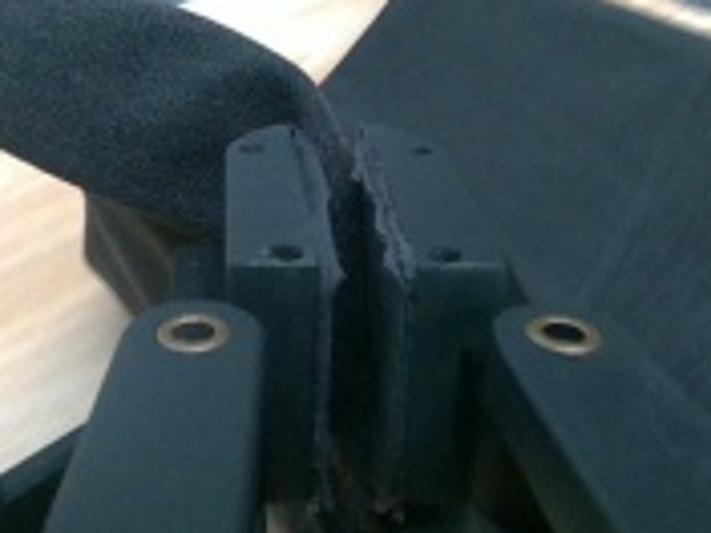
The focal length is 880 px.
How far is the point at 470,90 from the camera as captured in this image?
1.085ft

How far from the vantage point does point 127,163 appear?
15.0cm

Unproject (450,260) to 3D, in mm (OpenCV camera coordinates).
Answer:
(9, -1, 88)

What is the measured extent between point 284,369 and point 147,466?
0.03m

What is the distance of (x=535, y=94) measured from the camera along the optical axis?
0.33m

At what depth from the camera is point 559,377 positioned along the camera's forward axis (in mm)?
72

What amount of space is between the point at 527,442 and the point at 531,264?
9.05 inches

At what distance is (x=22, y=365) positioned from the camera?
263 millimetres

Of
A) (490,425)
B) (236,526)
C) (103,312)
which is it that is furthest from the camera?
(103,312)

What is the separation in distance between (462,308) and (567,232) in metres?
0.23

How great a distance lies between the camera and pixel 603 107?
1.088ft

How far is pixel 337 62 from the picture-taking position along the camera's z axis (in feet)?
1.08

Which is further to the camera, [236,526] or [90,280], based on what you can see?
[90,280]

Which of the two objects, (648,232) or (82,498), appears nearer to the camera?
(82,498)

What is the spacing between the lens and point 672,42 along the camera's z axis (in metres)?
0.35

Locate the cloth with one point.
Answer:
(111, 94)

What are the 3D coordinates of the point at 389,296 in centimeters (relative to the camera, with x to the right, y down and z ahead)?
(0.3, 0.3, 9.0)
